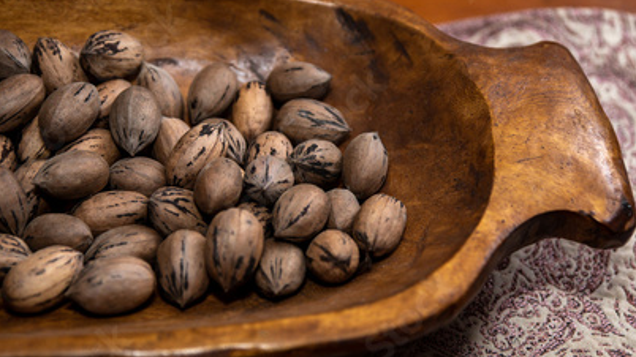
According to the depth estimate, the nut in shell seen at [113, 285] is 39 centimetres from the camera.
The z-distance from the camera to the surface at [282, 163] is 44 centimetres.
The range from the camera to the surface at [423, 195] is 45 centimetres.
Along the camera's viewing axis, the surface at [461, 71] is 45 centimetres out.
